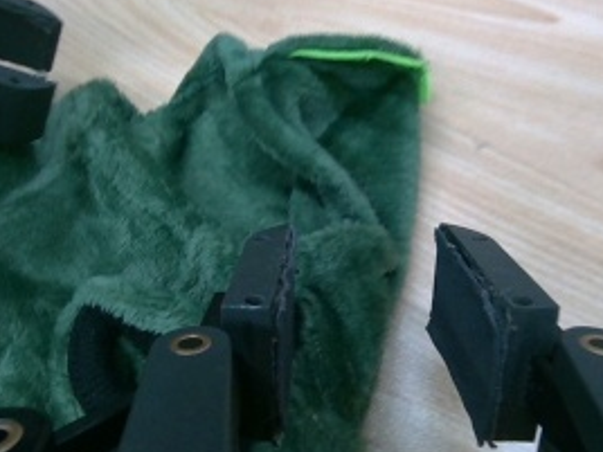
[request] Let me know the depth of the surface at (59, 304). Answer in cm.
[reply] I'd say 13.6cm.
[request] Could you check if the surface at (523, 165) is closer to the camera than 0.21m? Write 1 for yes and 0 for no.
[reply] 1
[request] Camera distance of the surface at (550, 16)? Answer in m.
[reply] Looks like 0.176m.
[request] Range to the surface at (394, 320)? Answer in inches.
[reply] Depth: 5.3in.
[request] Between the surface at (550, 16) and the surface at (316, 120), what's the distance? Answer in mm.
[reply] Estimated: 103mm.
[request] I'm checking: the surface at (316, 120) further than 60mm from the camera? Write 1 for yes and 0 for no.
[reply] 1
